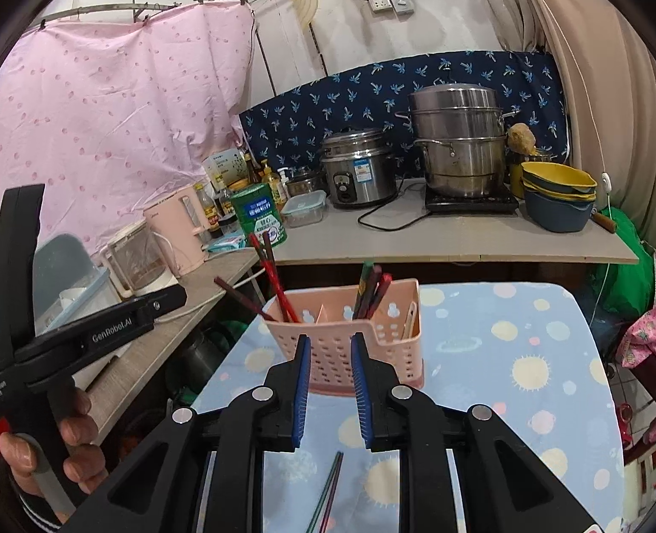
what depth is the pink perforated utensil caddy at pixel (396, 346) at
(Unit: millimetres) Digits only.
279
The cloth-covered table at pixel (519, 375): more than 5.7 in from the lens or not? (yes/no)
Yes
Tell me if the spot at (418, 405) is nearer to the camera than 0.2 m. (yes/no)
Yes
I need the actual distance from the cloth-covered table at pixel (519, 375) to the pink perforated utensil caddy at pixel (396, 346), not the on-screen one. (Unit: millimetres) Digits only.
200
